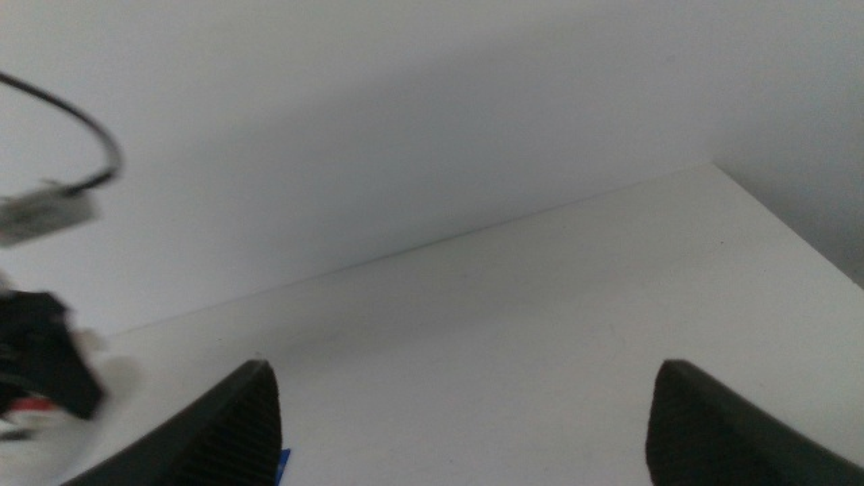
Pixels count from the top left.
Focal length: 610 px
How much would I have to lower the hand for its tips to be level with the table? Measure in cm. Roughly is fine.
19

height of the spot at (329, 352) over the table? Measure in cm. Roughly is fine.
0

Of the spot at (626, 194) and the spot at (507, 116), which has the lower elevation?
spot at (626, 194)

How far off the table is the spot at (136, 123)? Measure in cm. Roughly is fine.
22

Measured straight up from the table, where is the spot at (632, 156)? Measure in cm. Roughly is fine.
3

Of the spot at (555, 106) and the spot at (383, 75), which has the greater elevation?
spot at (383, 75)

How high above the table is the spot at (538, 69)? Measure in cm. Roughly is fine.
15

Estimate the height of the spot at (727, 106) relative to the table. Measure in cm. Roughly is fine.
6

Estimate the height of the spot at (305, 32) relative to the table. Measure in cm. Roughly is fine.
25

